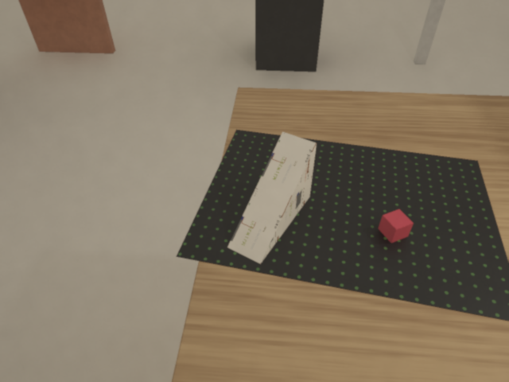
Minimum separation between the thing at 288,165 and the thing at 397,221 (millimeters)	113 mm
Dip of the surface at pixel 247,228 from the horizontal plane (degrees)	35°
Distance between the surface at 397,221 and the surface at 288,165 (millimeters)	166 mm
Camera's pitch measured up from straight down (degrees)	47°
